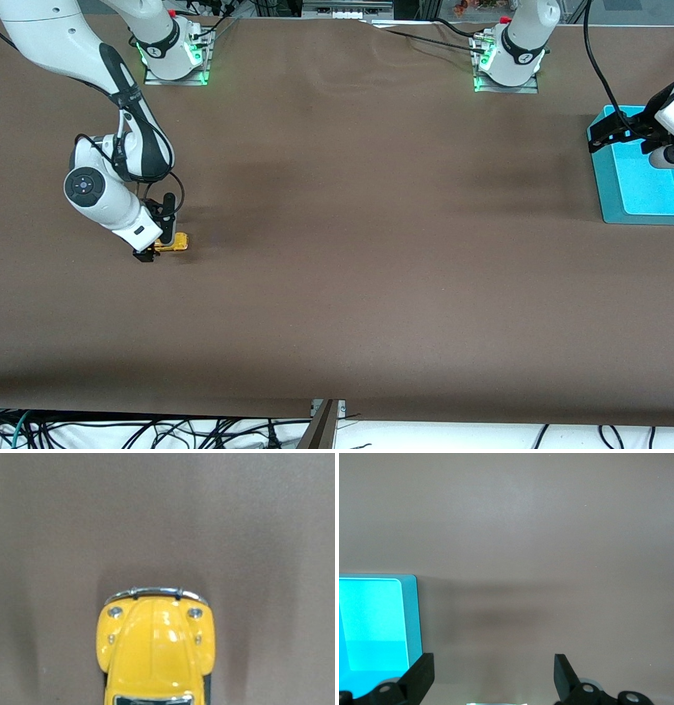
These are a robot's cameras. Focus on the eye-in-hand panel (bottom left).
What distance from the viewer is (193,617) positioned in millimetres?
152

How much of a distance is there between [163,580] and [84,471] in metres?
0.054

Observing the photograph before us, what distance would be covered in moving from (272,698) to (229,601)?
1.89 inches

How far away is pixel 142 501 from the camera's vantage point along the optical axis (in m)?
0.167

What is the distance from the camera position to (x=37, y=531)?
0.169m

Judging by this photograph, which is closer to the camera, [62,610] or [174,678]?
[174,678]

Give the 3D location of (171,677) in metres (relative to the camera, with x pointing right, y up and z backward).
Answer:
(0.001, -0.035, -0.142)

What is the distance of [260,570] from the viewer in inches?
6.67

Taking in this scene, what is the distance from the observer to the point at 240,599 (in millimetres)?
171

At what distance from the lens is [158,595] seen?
16.2cm

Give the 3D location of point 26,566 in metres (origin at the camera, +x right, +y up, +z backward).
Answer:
(-0.059, 0.005, -0.171)

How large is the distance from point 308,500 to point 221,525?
3.7cm

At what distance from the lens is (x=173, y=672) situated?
142mm

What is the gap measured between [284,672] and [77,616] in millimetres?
93

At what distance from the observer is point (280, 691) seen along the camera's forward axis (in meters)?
0.174

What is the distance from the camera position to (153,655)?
0.143 metres

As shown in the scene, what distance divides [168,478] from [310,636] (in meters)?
0.090

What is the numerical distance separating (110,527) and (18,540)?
0.128 feet

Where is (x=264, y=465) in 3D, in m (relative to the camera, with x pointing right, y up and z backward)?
(0.039, 0.045, -0.165)

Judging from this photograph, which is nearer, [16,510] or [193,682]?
[193,682]
